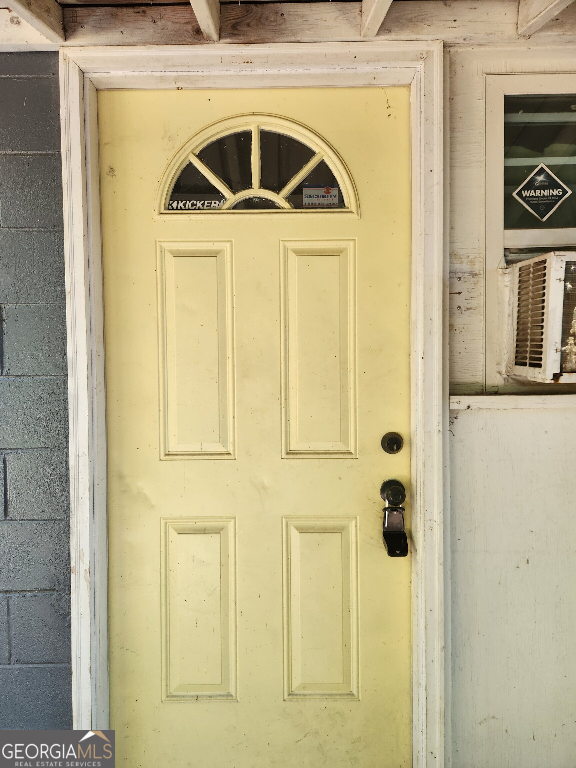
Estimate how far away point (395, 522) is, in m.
1.417
